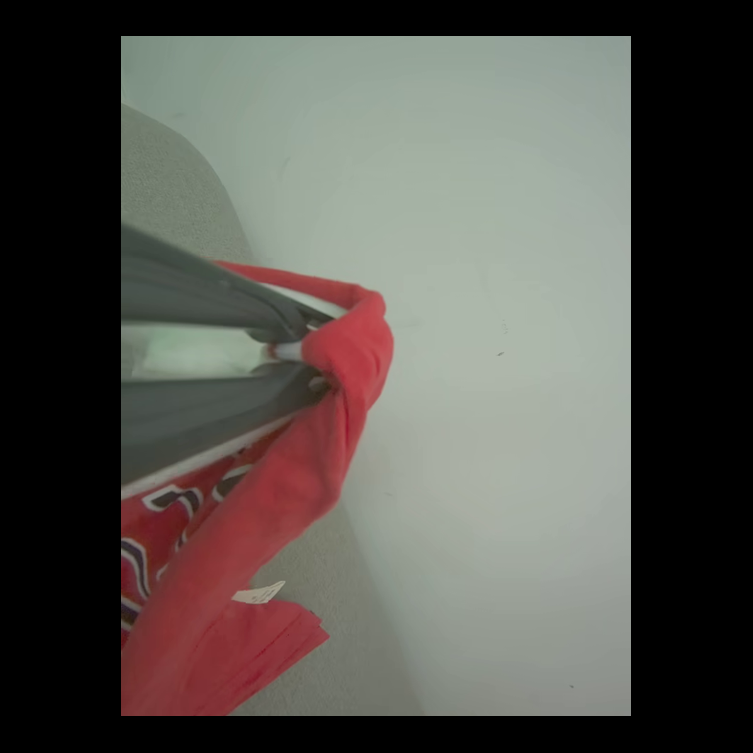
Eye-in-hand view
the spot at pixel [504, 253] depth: 47.5cm
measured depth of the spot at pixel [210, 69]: 53.7cm
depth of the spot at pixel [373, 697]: 42.7cm
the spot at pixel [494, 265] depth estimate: 48.2cm
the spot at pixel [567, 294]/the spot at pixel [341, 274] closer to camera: the spot at pixel [567, 294]
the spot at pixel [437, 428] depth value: 55.9cm
